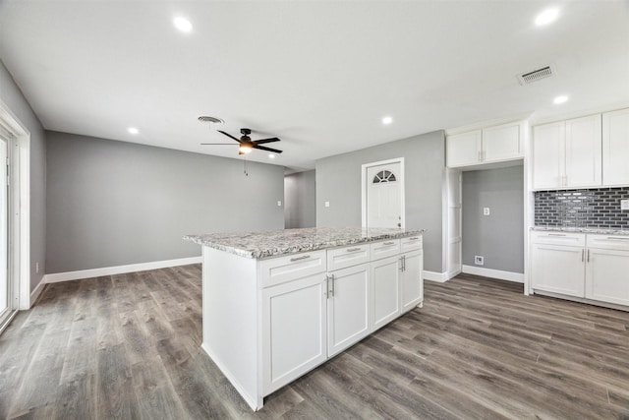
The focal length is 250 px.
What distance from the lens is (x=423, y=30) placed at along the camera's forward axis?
1.76m

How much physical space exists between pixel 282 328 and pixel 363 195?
388cm

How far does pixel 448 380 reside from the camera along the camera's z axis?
66.3 inches

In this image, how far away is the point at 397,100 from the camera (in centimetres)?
290

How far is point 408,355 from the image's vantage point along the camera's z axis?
6.48ft

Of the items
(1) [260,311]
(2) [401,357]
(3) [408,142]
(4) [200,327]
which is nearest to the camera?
(1) [260,311]

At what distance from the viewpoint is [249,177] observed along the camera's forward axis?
20.9ft

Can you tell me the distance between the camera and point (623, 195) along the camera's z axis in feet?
10.1

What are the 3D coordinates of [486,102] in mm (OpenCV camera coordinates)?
(2015, -1259, 2926)

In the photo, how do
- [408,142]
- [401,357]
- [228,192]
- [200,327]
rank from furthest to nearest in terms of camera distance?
[228,192] → [408,142] → [200,327] → [401,357]

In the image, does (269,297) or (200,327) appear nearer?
(269,297)

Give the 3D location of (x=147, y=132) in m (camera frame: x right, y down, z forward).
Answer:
(-2.69, -1.26, 4.03)

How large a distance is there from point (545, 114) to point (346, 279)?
3520mm

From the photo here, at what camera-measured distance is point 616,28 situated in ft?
5.66

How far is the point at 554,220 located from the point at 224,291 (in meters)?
4.47

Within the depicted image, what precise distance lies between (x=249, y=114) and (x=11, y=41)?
2003mm

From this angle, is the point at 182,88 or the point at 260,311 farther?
the point at 182,88

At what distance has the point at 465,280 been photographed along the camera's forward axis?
13.0 ft

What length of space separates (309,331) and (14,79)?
3.58 meters

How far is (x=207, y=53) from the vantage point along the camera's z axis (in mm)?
2014

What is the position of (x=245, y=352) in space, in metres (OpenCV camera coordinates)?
(-0.43, 0.88, 1.54)

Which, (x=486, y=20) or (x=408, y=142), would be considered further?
(x=408, y=142)

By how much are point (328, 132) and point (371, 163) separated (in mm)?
1288
